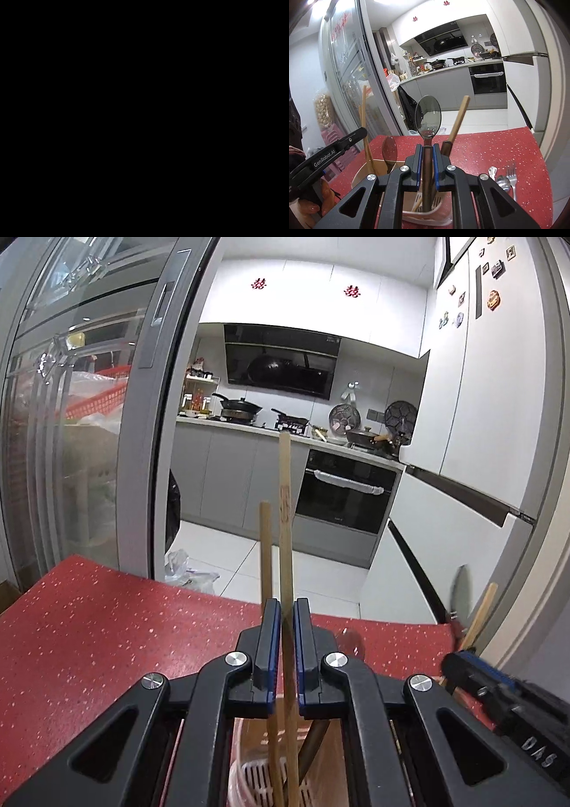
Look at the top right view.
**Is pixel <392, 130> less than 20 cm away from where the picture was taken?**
no

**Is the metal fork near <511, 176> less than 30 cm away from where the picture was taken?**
yes

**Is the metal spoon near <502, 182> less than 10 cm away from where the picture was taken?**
no

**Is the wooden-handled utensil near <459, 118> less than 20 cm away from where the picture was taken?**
yes

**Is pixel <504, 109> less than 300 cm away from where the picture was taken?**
yes

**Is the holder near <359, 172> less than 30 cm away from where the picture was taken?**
yes

